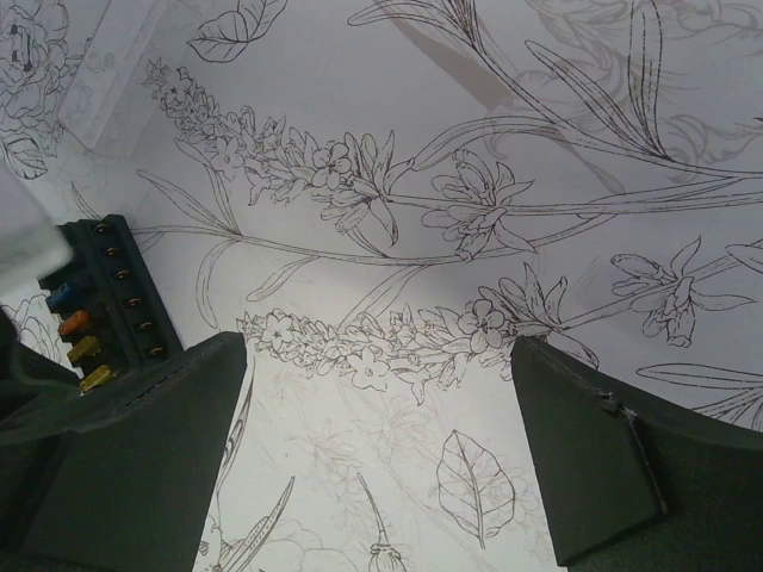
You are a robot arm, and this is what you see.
Query: how far to the thin yellow fuse @ (97,375) from the fingertips
Write numbers in words.
Result: Sixteen centimetres.
Query: fingers to the flower-printed table cover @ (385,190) how far
Write numbers in words.
Result: Nine centimetres.
